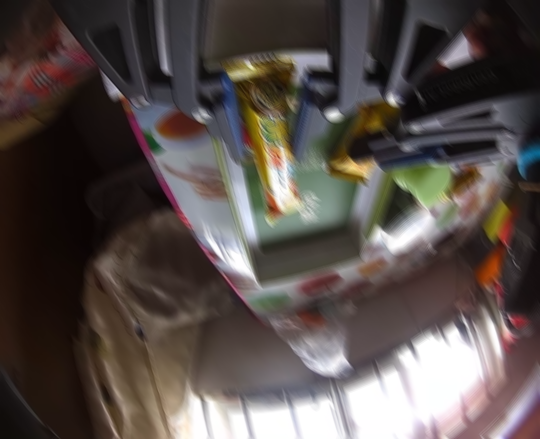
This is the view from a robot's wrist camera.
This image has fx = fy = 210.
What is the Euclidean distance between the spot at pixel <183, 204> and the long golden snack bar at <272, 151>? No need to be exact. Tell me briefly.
Roughly 11 cm in a straight line.
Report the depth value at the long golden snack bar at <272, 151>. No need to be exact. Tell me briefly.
Around 12 cm.
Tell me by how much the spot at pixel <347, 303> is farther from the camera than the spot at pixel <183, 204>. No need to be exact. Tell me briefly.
30 cm.
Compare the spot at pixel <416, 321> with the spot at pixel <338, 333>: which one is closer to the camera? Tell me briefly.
The spot at pixel <338, 333> is nearer.
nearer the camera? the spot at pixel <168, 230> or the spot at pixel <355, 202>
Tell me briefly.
The spot at pixel <355, 202>, it seems.
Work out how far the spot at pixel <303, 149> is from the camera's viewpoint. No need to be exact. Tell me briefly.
It's roughly 11 cm from the lens.
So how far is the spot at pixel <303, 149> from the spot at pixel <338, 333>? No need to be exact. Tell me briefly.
roughly 48 cm
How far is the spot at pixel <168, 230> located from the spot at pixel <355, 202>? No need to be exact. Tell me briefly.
roughly 45 cm
